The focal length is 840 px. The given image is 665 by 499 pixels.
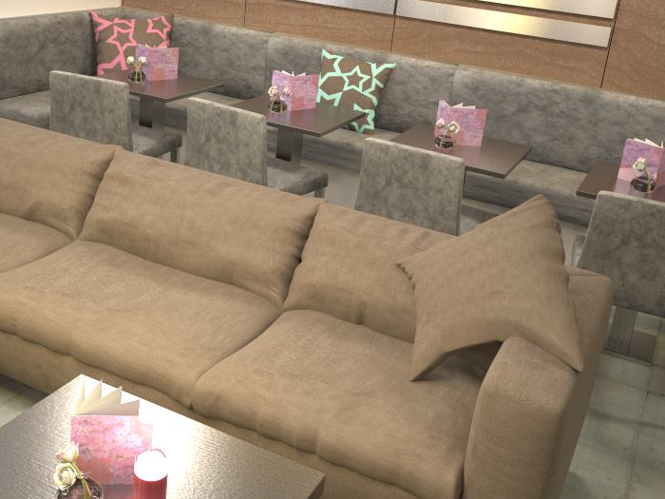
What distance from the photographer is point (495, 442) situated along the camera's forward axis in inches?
72.9

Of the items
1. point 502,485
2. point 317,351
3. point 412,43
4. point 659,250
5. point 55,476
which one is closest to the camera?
point 55,476

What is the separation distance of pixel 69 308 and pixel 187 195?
0.53 m

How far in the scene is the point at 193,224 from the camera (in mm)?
2608

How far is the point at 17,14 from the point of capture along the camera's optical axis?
4.27 meters

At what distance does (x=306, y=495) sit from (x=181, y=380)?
56cm

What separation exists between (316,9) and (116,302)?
263 centimetres

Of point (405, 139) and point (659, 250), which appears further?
point (405, 139)

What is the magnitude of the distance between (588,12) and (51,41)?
2.72 meters

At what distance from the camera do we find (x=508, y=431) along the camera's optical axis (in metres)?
1.83

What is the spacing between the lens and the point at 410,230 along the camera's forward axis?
260 centimetres

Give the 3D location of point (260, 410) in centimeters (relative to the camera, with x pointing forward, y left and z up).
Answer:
(209, 18, -39)

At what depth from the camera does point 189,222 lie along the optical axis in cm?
261

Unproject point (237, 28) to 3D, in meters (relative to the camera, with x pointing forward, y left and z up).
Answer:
(4.60, 0.53, 1.24)

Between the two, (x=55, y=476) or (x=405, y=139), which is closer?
(x=55, y=476)

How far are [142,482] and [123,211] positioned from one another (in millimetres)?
1287

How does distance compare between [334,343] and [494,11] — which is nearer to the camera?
[334,343]

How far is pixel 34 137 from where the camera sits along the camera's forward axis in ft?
9.67

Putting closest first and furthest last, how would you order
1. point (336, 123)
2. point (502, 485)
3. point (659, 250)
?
1. point (502, 485)
2. point (659, 250)
3. point (336, 123)

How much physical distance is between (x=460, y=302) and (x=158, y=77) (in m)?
2.42

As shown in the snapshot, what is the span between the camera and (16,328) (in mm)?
2360

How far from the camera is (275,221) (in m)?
2.56

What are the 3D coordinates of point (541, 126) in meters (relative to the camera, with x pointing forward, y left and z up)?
(4.06, -1.00, 0.59)
